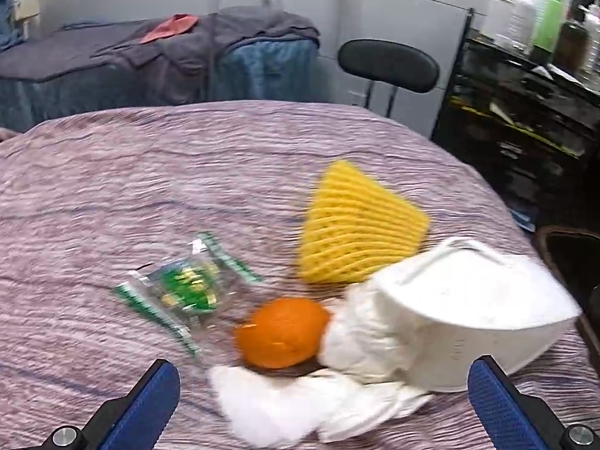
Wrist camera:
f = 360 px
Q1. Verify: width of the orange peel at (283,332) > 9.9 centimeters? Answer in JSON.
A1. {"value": false}

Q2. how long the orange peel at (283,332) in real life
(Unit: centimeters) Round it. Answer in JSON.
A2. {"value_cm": 6}

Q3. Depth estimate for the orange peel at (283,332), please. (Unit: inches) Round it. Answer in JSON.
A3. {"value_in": 8}

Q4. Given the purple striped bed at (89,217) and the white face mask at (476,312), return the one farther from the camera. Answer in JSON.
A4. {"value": "purple striped bed"}

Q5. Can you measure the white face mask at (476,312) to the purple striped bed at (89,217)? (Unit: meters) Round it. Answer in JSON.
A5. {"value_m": 0.30}

